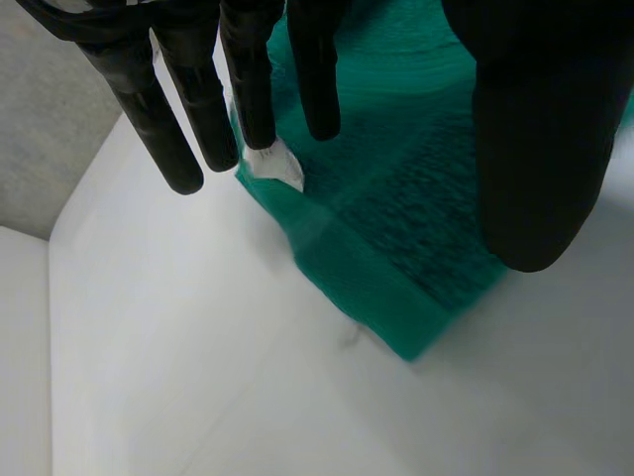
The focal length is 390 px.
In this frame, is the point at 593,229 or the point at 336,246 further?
the point at 336,246

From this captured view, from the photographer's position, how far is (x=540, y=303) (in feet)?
0.385

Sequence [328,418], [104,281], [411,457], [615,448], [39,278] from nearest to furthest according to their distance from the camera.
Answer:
[615,448] → [411,457] → [328,418] → [104,281] → [39,278]

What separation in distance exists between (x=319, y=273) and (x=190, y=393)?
0.350 feet

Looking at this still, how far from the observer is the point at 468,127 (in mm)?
149

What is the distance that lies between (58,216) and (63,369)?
33.1 cm

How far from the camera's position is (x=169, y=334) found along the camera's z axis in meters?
0.249

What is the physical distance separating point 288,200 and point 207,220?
85 mm

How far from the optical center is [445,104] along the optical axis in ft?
0.513

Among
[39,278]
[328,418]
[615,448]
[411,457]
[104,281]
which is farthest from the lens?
[39,278]

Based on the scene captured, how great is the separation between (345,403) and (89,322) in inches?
11.90

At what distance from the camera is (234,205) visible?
25.3cm

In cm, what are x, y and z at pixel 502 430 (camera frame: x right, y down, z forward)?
(5.4, 5.5, 11.2)

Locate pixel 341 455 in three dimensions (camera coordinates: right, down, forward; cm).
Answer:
(0.9, 7.8, 14.1)

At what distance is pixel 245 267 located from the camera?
0.220 m

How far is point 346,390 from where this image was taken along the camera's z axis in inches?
5.89

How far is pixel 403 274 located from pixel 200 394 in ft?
0.439

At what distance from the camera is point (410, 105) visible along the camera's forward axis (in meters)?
0.166

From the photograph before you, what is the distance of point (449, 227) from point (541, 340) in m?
0.046

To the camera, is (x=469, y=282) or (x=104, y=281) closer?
(x=469, y=282)

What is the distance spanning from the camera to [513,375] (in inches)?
4.54

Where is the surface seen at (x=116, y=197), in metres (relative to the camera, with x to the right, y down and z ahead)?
(-0.227, -0.049, 0.436)

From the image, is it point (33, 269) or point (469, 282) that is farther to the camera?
point (33, 269)
